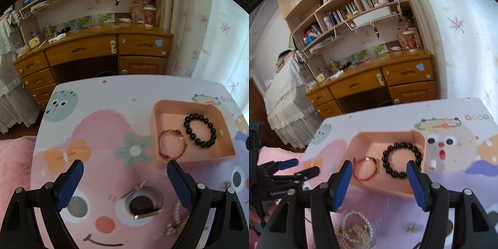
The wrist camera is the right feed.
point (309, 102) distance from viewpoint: 1.208 metres
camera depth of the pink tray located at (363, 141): 0.306 metres
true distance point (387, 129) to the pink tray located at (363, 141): 0.077 metres
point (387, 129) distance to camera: 0.334 metres
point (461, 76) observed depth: 0.307 metres
